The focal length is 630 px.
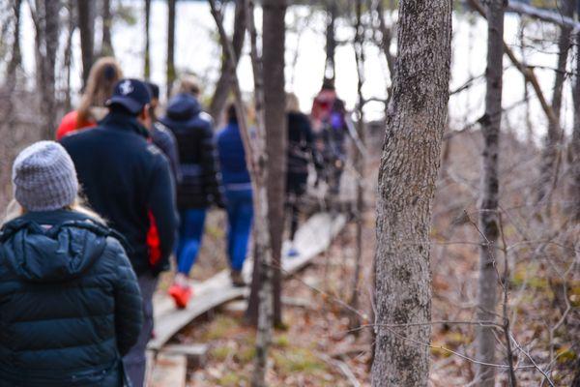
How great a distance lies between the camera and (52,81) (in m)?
5.81

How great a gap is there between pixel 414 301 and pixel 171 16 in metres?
8.94

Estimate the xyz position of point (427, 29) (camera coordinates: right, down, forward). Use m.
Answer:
(0.44, -0.52, 2.00)

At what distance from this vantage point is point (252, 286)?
21.5ft

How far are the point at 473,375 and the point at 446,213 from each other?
4466mm

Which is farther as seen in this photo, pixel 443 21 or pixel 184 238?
pixel 184 238

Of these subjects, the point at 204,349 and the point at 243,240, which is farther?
the point at 243,240

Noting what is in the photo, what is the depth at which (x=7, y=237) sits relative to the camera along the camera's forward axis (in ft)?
8.55

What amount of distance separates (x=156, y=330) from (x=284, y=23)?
10.3 ft

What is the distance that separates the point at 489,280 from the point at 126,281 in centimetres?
184

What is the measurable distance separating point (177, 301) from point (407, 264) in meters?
4.55

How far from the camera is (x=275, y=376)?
18.2 feet

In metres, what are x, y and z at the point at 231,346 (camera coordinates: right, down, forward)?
(-0.56, 1.46, 6.05)

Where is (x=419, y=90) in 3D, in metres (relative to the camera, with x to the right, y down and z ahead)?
(0.41, -0.33, 2.02)

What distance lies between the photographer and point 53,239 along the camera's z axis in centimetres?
259

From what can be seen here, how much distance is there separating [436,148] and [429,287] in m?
0.47

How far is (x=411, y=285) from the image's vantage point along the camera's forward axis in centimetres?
210

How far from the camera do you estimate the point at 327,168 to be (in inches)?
305

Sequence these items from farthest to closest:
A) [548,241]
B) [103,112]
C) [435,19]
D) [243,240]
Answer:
[243,240] > [103,112] > [548,241] > [435,19]

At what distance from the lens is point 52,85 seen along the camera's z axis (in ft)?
19.1

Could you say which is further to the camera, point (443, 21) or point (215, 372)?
point (215, 372)

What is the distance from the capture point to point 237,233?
23.9 ft

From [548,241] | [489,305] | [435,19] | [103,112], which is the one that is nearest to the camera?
[435,19]
